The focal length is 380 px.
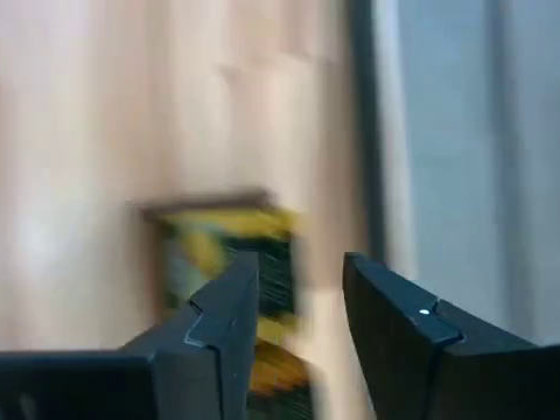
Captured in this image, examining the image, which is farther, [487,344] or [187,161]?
[187,161]

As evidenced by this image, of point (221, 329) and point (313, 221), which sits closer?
point (221, 329)

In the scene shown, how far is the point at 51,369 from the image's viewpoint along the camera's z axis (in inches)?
1.29

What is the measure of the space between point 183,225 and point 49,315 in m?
0.10

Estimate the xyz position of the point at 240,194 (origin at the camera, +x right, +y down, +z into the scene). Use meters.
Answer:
(-0.027, -0.011, 0.260)

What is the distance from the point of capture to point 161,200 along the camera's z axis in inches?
9.62

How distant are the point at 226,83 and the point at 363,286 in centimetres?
20.6

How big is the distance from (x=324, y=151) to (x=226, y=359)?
234 mm

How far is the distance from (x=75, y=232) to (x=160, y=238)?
0.166ft

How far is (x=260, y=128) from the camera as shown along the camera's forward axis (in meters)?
0.27

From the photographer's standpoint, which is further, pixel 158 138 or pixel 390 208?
pixel 390 208

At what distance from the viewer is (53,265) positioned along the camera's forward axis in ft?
0.73

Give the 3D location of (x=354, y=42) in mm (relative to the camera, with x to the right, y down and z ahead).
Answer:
(55, -124, 280)

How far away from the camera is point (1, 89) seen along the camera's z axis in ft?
0.70

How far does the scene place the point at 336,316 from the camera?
11.26 inches

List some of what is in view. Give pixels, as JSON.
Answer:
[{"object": "yellow-green sachet", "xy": [275, 271]}]

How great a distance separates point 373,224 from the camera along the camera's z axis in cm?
28.1

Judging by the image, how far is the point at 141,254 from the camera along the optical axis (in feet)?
0.79
